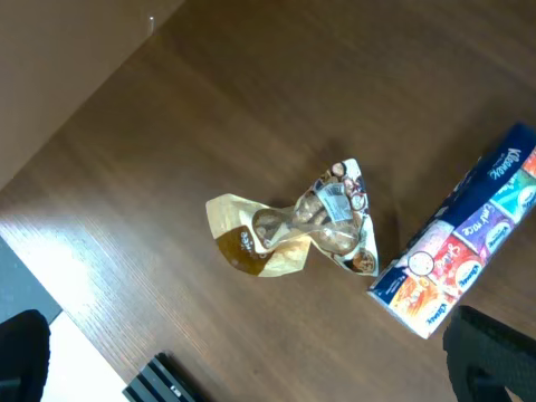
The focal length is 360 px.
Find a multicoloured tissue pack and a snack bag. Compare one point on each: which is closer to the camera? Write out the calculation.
Multicoloured tissue pack: pixel (426, 279), depth: about 39.6 cm
Snack bag: pixel (265, 235), depth: about 44.3 cm
Compare the depths: 39.6 < 44.3
Closer to the camera: multicoloured tissue pack
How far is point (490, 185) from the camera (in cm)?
40.6
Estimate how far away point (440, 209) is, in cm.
42.9
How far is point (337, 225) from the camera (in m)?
0.43
